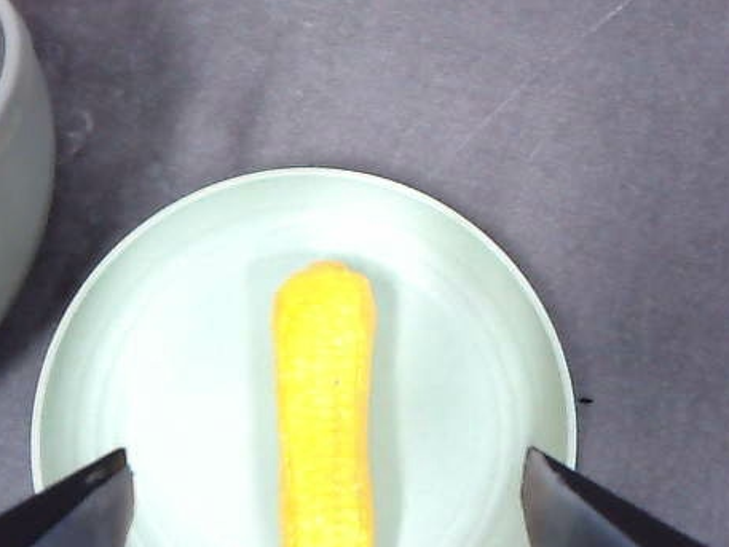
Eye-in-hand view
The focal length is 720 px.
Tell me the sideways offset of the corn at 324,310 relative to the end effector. Close to 1 millimeter left.
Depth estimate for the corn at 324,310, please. I'd say 264 millimeters.
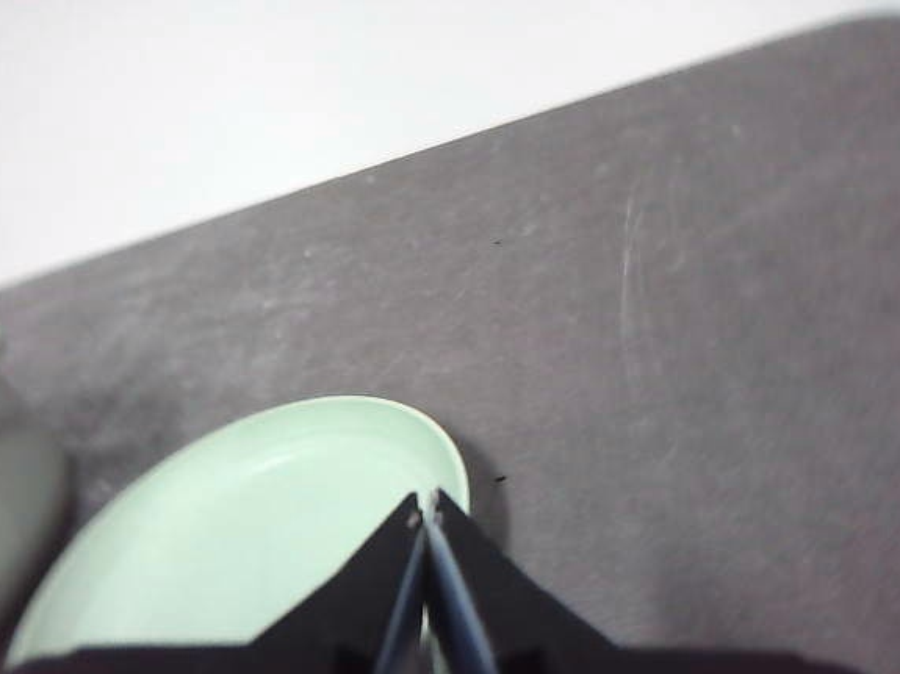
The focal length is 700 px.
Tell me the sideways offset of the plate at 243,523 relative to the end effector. Close to 89 millimeters left.
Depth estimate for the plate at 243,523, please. I'd say 344 millimeters.
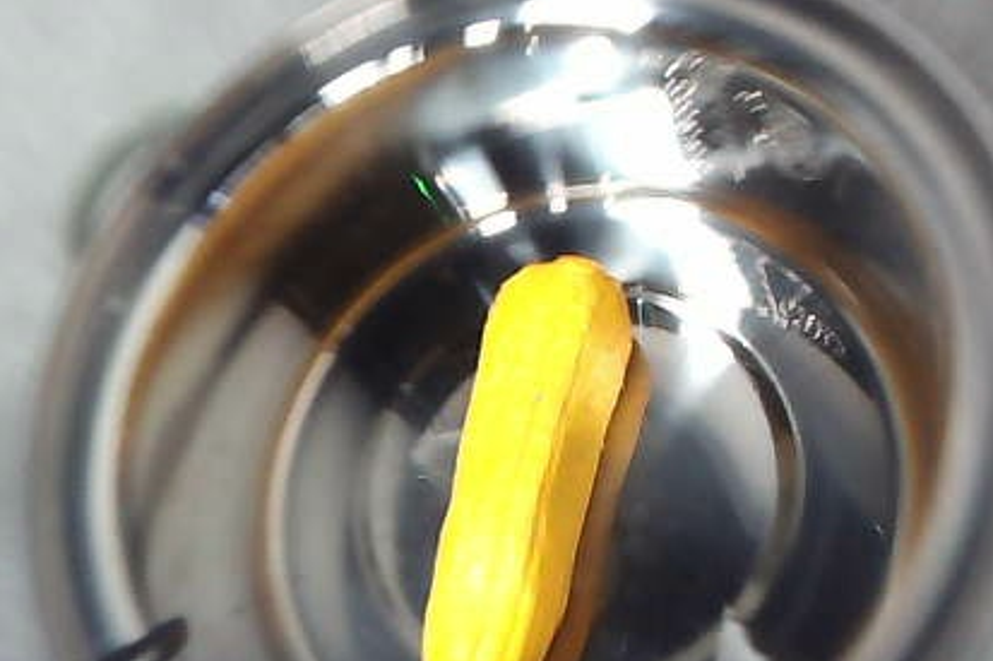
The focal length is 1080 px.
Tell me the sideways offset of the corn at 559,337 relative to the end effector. Close to 28 millimeters right.
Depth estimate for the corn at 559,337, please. I'd say 296 millimeters.
